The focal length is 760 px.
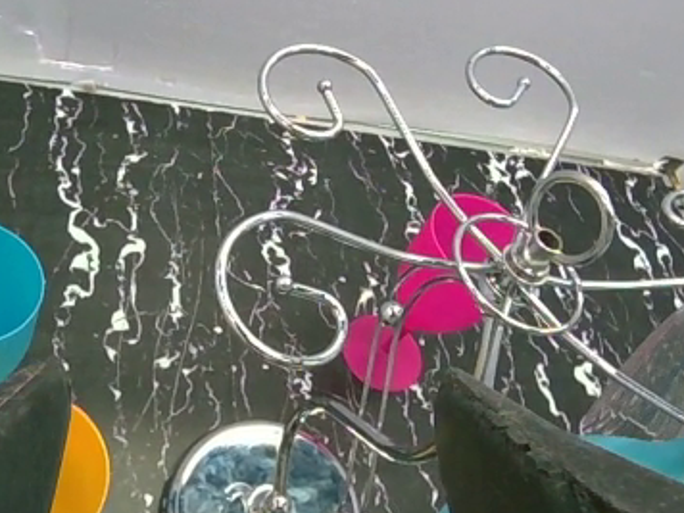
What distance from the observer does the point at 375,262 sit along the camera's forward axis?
719 millimetres

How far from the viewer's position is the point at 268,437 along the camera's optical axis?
0.547 m

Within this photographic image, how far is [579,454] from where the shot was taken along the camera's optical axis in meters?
0.102

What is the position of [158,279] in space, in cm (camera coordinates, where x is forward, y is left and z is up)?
(61.2, 15.2, -1.9)

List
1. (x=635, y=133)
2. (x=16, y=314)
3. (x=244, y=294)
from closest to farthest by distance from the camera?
(x=16, y=314) < (x=244, y=294) < (x=635, y=133)

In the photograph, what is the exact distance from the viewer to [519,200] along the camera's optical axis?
2.812 feet

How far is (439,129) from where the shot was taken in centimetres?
87.7

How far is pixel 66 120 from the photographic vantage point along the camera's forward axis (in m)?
0.673

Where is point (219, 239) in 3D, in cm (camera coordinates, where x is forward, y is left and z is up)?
(65.9, 10.8, 1.5)

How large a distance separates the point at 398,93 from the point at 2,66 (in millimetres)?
408

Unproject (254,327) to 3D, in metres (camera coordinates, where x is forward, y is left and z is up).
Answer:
(0.621, 0.073, -0.059)

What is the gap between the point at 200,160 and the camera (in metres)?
0.708

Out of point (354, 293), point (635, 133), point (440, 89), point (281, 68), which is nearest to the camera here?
point (354, 293)

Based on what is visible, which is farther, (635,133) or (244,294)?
(635,133)

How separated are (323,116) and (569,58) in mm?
271

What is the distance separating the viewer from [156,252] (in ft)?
2.056

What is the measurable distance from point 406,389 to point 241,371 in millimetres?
146

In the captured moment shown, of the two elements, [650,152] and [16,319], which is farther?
[650,152]

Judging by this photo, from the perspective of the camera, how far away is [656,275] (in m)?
0.870

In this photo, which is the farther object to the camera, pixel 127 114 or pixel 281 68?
pixel 281 68

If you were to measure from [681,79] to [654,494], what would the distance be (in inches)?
36.29

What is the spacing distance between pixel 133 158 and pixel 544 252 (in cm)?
47.5

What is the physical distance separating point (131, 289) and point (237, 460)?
0.551 feet
